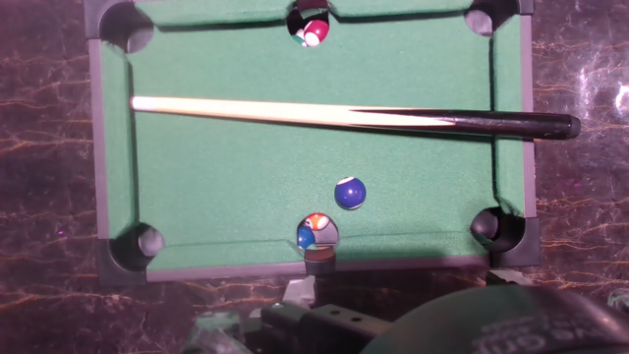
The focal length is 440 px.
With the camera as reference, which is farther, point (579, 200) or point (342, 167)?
point (579, 200)

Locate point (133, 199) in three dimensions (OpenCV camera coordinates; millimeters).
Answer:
(-151, 15, 359)

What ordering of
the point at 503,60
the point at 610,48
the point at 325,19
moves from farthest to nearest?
the point at 610,48
the point at 325,19
the point at 503,60

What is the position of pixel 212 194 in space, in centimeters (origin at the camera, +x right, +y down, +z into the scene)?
(-9.0, 1.2, 36.9)

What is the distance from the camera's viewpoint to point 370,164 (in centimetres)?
36.7

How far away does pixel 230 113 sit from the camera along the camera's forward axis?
35.5 cm

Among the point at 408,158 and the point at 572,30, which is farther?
the point at 572,30

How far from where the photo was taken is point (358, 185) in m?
0.35

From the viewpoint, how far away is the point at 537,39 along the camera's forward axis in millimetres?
419

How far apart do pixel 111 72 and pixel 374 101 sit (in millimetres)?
209

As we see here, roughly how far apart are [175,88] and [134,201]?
0.318 ft

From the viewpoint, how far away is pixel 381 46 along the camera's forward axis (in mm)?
365

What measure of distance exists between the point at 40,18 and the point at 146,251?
0.24m

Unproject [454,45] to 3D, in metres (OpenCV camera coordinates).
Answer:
(0.109, -0.110, 0.365)

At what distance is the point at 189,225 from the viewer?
1.215 feet

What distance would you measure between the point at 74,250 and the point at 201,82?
8.31 inches

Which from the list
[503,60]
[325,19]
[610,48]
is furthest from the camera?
[610,48]

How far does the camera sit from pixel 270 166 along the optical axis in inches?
14.48

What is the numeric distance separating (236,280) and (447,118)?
24.5cm

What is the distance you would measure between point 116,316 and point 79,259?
0.214 feet

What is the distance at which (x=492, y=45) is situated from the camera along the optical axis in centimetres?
35.6

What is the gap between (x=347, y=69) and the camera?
36.5 cm

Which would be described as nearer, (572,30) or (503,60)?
(503,60)
